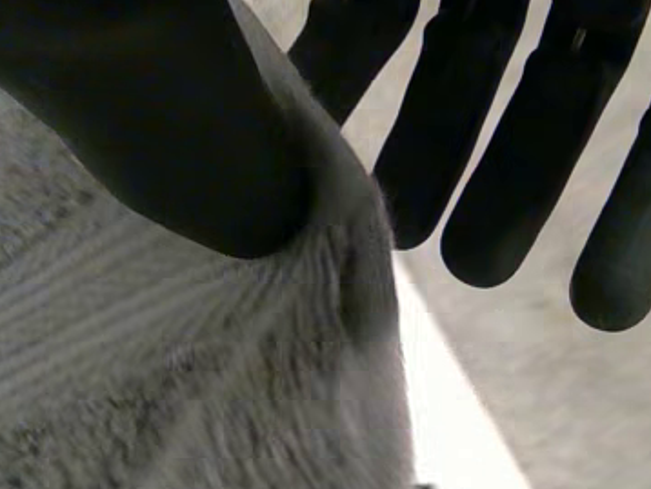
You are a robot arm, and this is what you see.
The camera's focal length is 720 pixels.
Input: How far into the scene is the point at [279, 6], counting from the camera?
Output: Approximately 0.744 m.
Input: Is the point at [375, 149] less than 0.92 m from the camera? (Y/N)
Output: Y.
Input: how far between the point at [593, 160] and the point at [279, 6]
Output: Approximately 0.349 m.
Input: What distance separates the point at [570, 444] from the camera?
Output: Approximately 0.650 m.
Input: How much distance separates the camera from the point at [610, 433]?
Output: Approximately 0.629 m.
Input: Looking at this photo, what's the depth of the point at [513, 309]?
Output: Approximately 0.660 m.
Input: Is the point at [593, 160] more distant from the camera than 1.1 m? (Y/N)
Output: N.
